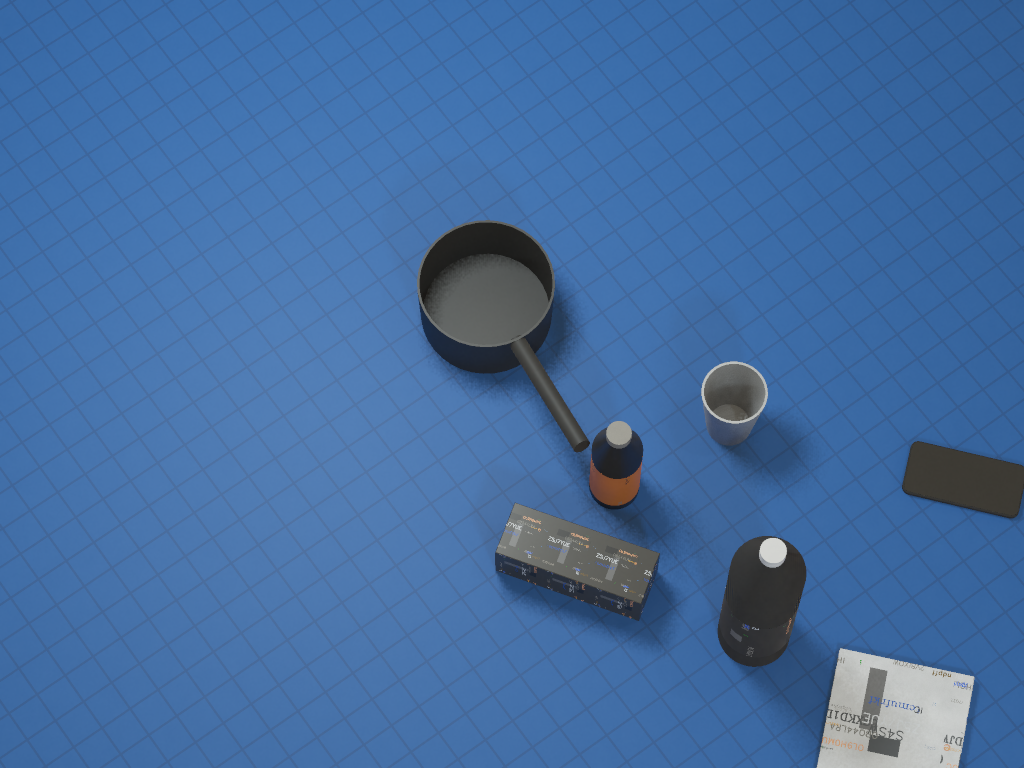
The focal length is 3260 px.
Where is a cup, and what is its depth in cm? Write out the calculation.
Location: (733, 401)
Endpoints: (710, 435), (749, 365)
Apparent span = sqrt((749 - 710)**2 + (435 - 365)**2) = 80 px
Physical span ~ 10.0 cm
Distance from the camera = focal length * physical span / apparent span = 3260 * 10.0 / 80 = 407.5 cm
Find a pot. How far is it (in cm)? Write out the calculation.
Location: (493, 307)
Endpoints: (439, 354), (548, 331)
Apparent span = sqrt((548 - 439)**2 + (354 - 331)**2) = 111 px
Physical span ~ 13.8 cm
Distance from the camera = focal length * physical span / apparent span = 3260 * 13.8 / 111 = 405.3 cm
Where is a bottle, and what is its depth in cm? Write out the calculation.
Location: (761, 600)
Endpoints: (725, 592), (797, 610)
Apparent span = sqrt((797 - 725)**2 + (610 - 592)**2) = 74 px
Physical span ~ 8.5 cm
Distance from the camera = focal length * physical span / apparent span = 3260 * 8.5 / 74 = 374.5 cm
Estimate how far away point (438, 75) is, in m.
4.226
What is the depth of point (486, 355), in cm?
401.4
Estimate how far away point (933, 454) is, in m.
4.028
